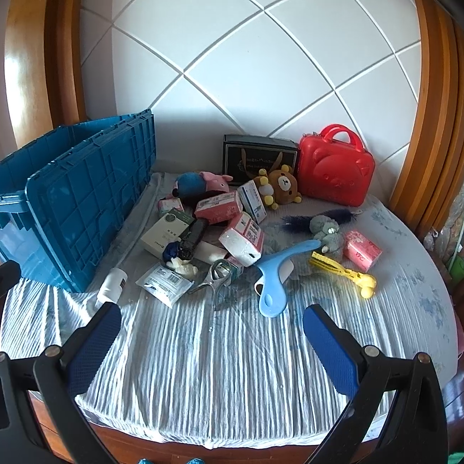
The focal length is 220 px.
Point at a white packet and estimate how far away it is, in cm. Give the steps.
Position in the image: (160, 281)
Edge pixels: (154, 296), (173, 270)
Size in pixels = √((173 − 154)² + (296 − 270)²) = 32 px
Actual size ≈ 6.8 cm
Depth = focal length × actual size / size in pixels = 220 × 6.8 / 32 = 46.8 cm
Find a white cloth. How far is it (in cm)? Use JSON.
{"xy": [233, 376], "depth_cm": 33.2}
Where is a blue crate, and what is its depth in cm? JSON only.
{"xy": [50, 208], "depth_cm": 27.1}
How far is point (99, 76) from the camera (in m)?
0.641
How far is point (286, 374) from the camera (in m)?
0.326
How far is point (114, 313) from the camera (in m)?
0.102
